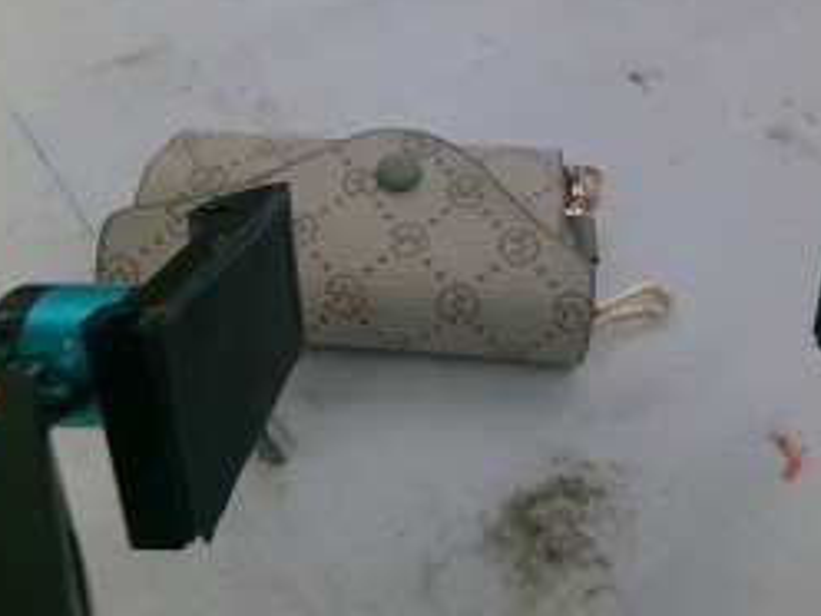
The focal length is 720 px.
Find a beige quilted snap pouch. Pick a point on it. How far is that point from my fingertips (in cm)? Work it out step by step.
Where the fingertips would meet: pixel (558, 266), depth ≈ 11.4 cm
Beige quilted snap pouch: pixel (425, 256), depth ≈ 15.7 cm
Ahead = object depth - fingertip depth = 15.7 - 11.4 = 4.3 cm
Right of the fingertips ≈ -2.5 cm
Down from the fingertips ≈ 0.1 cm
Total distance = √(ahead² + right² + down²) = √(4.3² + (-2.5)² + 0.1²) = 5.0 cm
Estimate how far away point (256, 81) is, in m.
0.245
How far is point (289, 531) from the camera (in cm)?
14.3
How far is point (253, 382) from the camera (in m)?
0.087
